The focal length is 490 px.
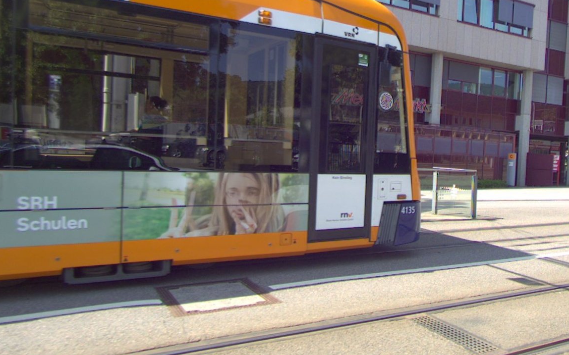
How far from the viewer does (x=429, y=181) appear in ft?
20.5

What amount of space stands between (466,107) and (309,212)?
2601cm

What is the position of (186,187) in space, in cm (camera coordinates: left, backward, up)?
(92, -477, -9)

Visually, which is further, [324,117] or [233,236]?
[324,117]

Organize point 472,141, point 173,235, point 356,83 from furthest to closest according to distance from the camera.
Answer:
point 472,141 > point 356,83 > point 173,235

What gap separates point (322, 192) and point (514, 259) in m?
2.73

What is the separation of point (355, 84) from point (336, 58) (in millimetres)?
1815

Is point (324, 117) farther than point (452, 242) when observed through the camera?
No

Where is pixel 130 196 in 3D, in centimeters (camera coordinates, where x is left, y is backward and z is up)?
(139, -459, -16)

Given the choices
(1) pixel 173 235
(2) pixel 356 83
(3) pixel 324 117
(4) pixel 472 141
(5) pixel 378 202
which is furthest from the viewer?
(4) pixel 472 141

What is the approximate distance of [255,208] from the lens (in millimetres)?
5100

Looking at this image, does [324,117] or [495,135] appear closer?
[324,117]

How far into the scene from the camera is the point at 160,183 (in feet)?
15.4

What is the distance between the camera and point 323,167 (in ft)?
17.8

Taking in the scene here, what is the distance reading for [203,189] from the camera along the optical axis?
4.83 meters

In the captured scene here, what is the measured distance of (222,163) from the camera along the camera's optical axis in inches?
196

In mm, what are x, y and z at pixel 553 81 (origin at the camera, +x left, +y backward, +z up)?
(-18360, -31606, 6271)

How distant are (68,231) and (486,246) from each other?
17.7 ft

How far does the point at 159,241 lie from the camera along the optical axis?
15.4 ft

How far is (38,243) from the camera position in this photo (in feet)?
14.0

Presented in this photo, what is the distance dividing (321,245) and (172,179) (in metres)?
1.78

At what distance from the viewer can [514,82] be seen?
30533mm

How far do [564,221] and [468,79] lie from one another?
21.2 metres
